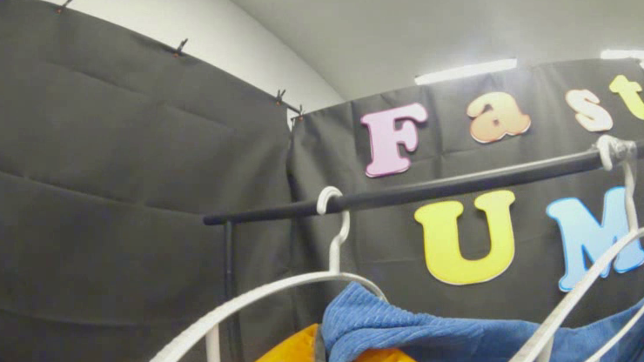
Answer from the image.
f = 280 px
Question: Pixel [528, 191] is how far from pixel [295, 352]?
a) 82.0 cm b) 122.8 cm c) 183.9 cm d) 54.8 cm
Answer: a

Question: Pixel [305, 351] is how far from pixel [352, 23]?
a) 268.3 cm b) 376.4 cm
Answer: a

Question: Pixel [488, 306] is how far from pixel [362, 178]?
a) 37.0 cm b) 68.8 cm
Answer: b

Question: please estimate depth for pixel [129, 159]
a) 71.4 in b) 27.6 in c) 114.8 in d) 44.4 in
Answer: b

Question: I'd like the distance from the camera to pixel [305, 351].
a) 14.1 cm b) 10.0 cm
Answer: b

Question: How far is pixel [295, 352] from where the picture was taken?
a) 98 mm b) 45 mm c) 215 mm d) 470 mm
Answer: a

